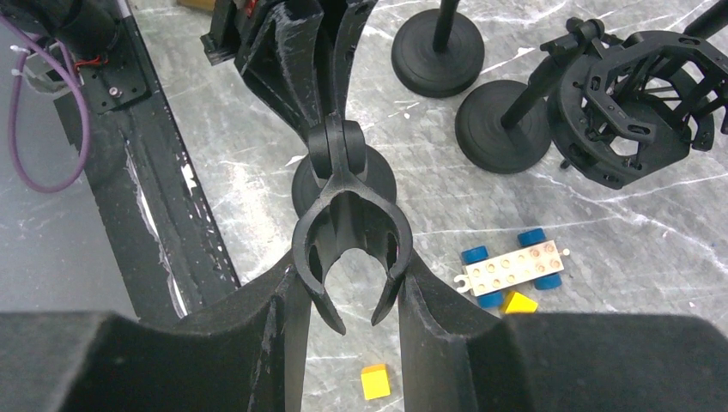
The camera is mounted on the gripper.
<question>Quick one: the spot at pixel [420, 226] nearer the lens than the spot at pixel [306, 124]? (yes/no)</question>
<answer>No.</answer>
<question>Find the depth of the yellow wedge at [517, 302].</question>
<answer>378 mm.</answer>
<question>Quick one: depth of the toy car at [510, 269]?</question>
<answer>380 mm.</answer>
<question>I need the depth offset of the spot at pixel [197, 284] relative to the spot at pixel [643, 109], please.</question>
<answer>155 mm.</answer>
